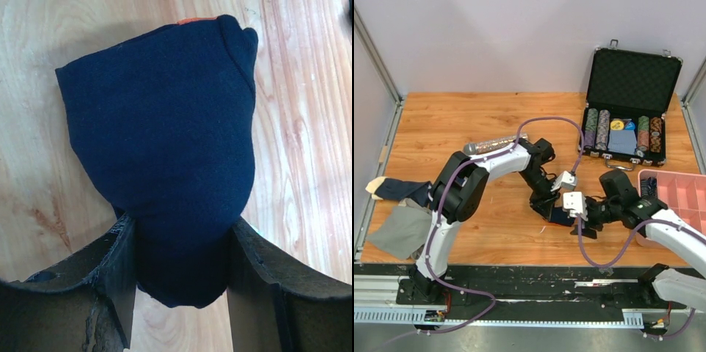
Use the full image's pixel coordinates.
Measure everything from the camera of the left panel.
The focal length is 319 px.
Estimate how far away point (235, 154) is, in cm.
11.1
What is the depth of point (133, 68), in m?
0.10
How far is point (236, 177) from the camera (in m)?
0.11
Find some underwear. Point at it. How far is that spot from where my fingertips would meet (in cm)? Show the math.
Where the fingertips would meet: at (183, 216), depth ≈ 14.9 cm
Underwear: at (162, 132), depth ≈ 10.5 cm
Ahead = object depth − fingertip depth = 10.5 − 14.9 = -4.4 cm
Right of the fingertips ≈ -0.6 cm
Down from the fingertips ≈ -3.3 cm
Distance = √(ahead² + right² + down²) = √((-4.4)² + (-0.6)² + (-3.3)²) = 5.5 cm
